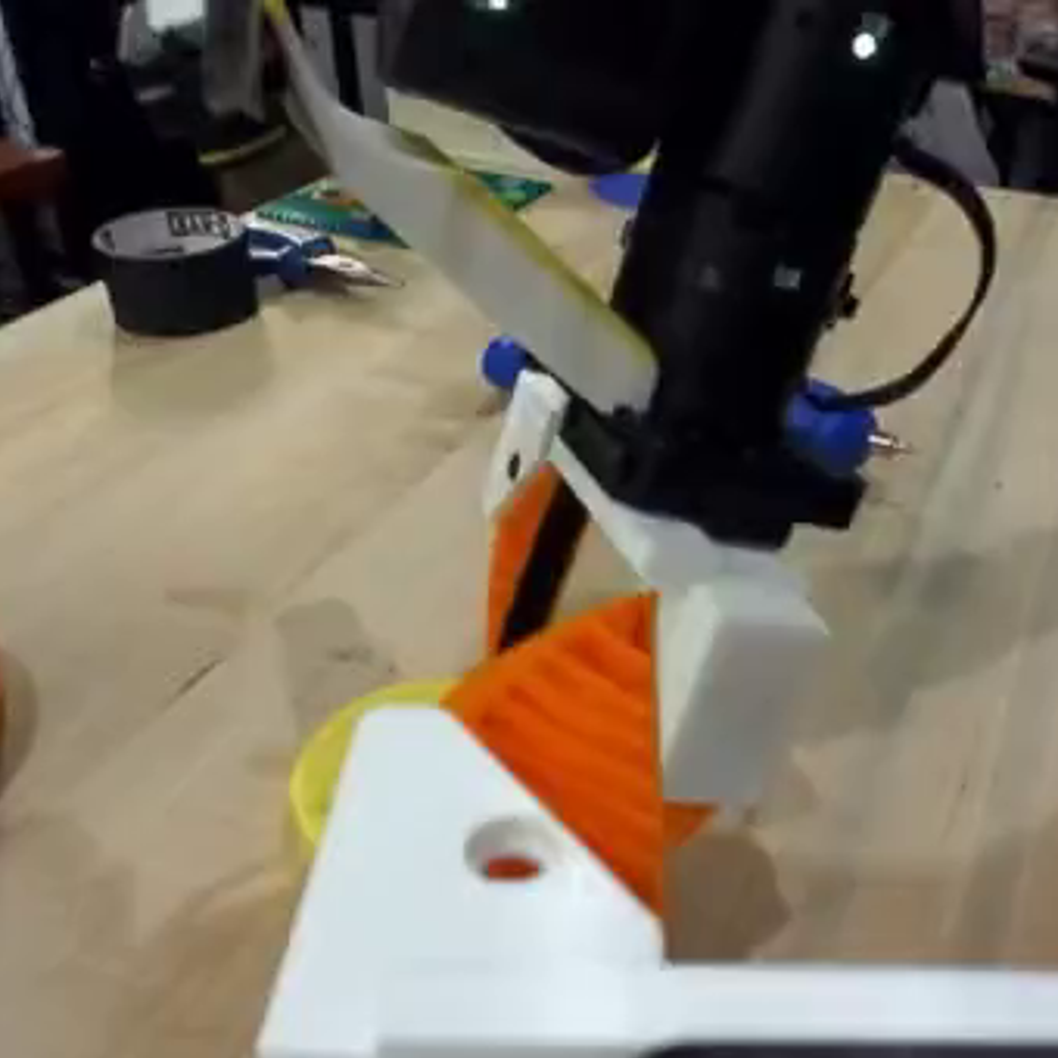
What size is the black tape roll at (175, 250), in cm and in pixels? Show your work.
True size ≈ 7.8 cm
Edges: (108, 285), (246, 257)
Size in pixels = sqrt((246 - 108)^2 + (285 - 257)^2) = 141 px
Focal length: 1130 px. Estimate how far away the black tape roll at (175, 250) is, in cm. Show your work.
Distance from the camera = focal length * true size / size in pixels = 1130 * 7.8 / 141 = 62.5 cm
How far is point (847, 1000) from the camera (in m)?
0.099
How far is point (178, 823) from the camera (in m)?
0.370
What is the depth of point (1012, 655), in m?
0.444
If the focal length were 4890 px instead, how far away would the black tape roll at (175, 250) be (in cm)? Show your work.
Distance from the camera = focal length * true size / size in pixels = 4890 * 7.8 / 141 = 270.5 cm
